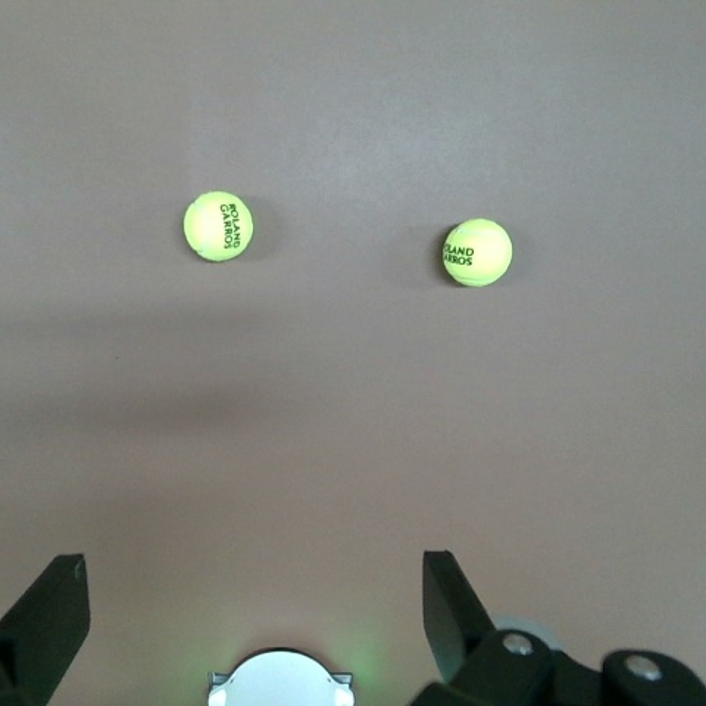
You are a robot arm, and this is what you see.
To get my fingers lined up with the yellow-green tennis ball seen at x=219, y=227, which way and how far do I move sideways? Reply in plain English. Looks like 0.057 meters to the left.
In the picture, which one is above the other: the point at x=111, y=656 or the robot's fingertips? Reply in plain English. The robot's fingertips appear above the point at x=111, y=656 in the picture.
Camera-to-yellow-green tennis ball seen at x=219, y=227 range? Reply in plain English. Depth: 0.557 meters.
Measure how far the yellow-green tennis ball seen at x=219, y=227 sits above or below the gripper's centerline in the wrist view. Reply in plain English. Nudge it 0.138 meters up.
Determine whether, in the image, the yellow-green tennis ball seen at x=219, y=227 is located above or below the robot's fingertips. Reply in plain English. The yellow-green tennis ball seen at x=219, y=227 appears above the robot's fingertips in the image.
